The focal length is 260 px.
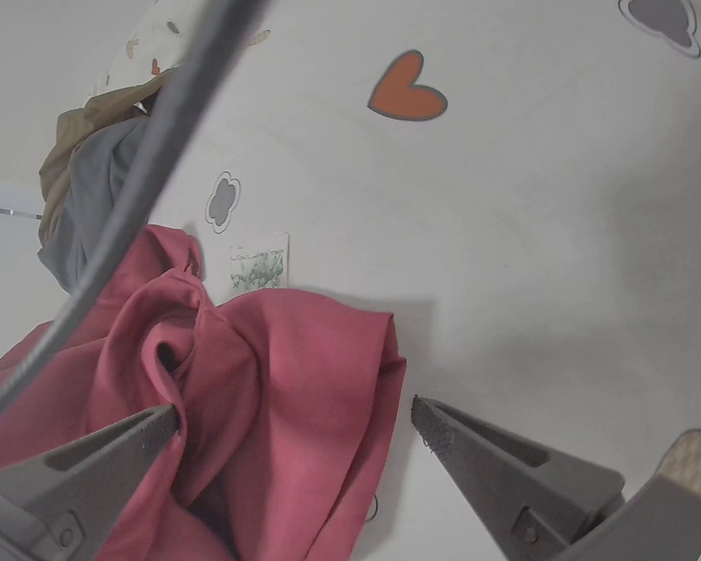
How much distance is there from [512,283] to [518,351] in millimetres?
22

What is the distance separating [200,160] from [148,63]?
53.6cm

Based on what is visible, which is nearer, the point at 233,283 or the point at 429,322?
the point at 429,322

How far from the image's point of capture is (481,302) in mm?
87

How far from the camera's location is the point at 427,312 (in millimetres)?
96

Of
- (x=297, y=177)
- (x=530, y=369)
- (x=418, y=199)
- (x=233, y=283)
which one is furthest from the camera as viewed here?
(x=233, y=283)

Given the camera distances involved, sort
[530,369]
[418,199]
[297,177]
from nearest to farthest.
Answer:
[530,369] → [418,199] → [297,177]

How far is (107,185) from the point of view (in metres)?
0.222

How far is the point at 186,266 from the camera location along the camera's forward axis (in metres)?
0.176

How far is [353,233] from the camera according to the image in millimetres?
115

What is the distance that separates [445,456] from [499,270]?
2.42 inches

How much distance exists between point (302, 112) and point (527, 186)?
126mm

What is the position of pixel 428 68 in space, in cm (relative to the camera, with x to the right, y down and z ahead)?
(4.0, -9.5, 10.0)

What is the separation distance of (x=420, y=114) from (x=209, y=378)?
0.465ft

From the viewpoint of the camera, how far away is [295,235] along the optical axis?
0.438ft

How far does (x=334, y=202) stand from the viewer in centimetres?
12.2

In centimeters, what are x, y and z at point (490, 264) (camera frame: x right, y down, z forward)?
(4.8, -0.5, 8.6)

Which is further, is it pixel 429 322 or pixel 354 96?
pixel 354 96

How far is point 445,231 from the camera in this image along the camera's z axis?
0.095 metres

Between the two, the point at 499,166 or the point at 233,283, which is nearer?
the point at 499,166

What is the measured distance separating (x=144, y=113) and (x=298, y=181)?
1.361 ft

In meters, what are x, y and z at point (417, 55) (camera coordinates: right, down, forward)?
(0.037, -0.106, 0.103)

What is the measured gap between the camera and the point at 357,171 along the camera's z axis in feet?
0.383
